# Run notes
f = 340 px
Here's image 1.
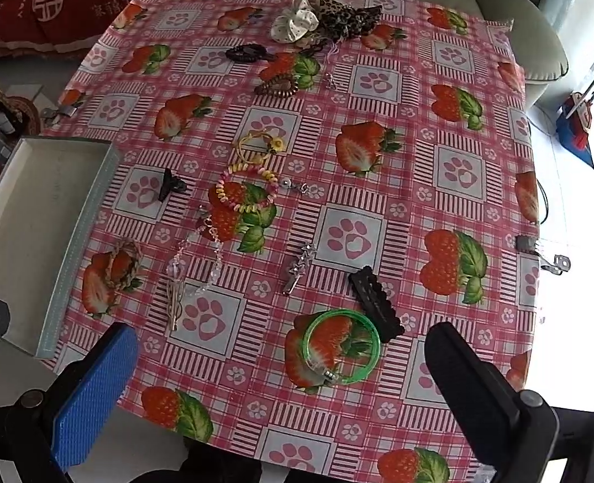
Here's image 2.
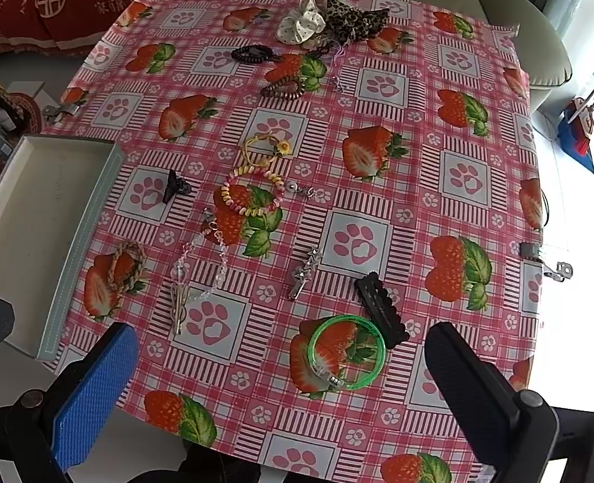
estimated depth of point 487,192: 385 mm
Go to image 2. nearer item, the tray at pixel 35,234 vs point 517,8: the tray at pixel 35,234
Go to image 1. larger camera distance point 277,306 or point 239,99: point 239,99
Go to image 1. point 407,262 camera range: 354 mm
